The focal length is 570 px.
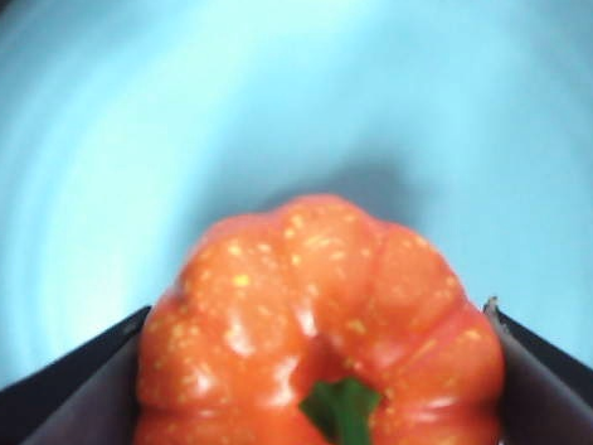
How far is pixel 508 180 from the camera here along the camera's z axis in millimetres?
164

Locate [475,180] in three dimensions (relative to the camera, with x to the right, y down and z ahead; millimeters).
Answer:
(52, -12, 164)

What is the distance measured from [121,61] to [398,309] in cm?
9.7

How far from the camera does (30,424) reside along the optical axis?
8.2 cm

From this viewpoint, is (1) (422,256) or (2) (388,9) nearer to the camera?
(1) (422,256)

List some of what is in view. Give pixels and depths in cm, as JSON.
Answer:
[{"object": "orange-red pumpkin", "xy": [309, 342], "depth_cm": 10.3}, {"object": "blue plate", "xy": [309, 63], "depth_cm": 16.1}]

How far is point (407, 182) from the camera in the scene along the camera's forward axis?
0.538 ft

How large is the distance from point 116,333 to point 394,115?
0.096 meters

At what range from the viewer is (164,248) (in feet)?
0.532

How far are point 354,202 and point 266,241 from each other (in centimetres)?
5.8

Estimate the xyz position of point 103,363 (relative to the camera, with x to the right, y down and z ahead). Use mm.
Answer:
(-34, 25, 102)

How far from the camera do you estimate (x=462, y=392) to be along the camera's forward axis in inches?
4.06

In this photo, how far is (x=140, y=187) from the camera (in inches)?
6.29

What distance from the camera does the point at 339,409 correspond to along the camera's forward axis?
0.095 meters

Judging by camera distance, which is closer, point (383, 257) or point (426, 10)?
point (383, 257)

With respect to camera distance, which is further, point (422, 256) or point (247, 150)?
point (247, 150)

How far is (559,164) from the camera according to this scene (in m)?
0.162

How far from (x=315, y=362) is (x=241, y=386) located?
0.045ft
